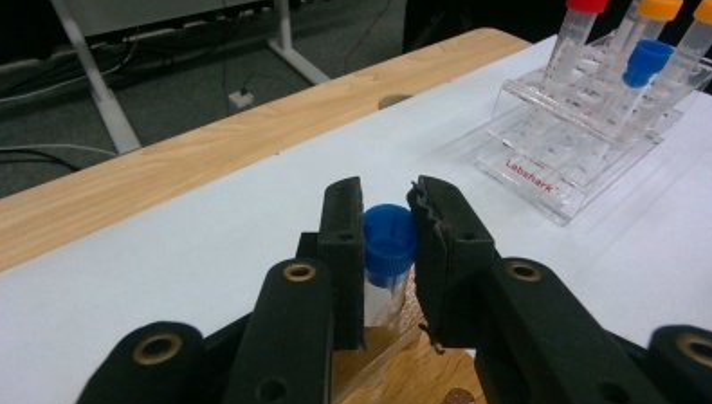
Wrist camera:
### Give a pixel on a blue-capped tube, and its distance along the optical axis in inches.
388,257, 3.5 in

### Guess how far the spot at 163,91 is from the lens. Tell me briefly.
In camera coordinates, the spot at 163,91 has a depth of 59.6 in.

